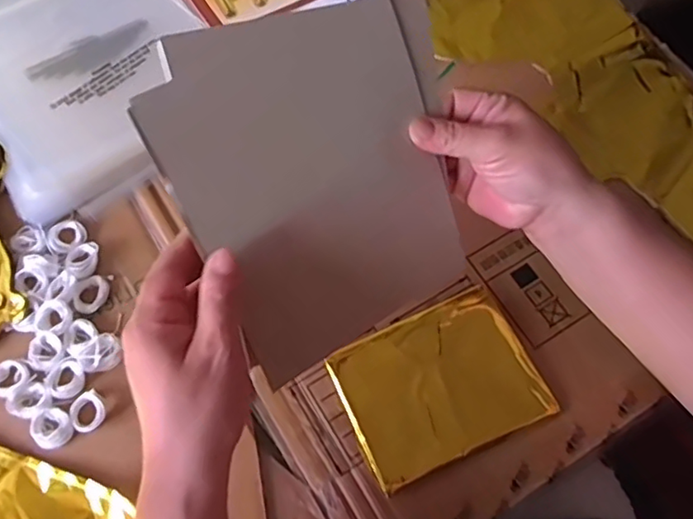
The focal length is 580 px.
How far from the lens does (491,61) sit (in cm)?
59.3

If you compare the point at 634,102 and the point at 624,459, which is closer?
the point at 634,102

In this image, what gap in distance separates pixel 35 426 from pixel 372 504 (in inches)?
9.87

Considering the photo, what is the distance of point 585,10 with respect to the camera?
62.1 cm

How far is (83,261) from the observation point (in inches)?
18.05

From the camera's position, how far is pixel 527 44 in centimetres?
60.4

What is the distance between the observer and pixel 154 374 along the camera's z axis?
0.28 metres

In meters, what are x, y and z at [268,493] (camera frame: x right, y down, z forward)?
(-0.056, 0.169, 0.416)

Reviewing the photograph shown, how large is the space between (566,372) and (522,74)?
0.28 meters

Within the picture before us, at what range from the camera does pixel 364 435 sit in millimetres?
427

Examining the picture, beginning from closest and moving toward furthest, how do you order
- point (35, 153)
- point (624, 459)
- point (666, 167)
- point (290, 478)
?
point (290, 478) < point (35, 153) < point (666, 167) < point (624, 459)

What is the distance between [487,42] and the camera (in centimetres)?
59.3

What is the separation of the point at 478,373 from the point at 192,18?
1.351 feet

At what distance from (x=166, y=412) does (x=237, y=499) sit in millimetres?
169

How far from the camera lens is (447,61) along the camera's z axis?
0.57m

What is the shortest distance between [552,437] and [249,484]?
22.9cm

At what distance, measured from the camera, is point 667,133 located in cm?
56.0

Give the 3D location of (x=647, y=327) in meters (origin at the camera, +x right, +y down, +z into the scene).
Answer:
(0.199, 0.045, 0.401)

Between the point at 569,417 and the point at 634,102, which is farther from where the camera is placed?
the point at 634,102

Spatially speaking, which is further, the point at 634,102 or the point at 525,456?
the point at 634,102

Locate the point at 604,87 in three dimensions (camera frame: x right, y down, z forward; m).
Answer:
(0.240, -0.161, 0.563)

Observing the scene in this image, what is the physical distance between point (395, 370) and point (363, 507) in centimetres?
10.0

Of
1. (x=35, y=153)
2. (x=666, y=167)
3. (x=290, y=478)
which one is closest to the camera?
(x=290, y=478)
